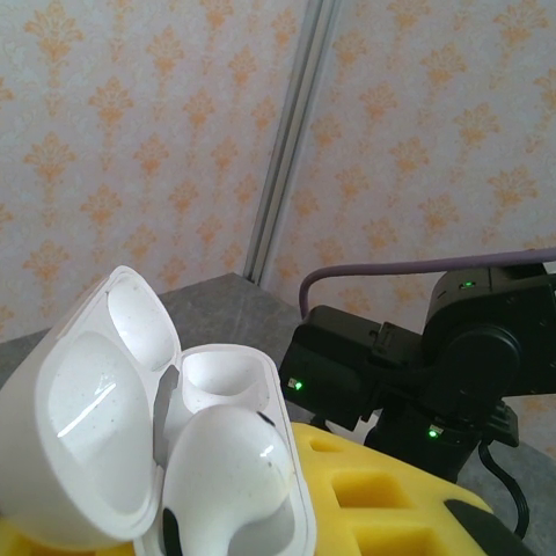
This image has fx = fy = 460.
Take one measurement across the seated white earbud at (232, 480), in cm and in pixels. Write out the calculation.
Actual size ≈ 1.6 cm
Opposite edges: (165, 480), (294, 480)
Size in pixels = 294 - 165 = 129 px
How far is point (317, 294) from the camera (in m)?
0.815
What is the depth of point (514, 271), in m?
0.240
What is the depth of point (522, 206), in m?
0.578
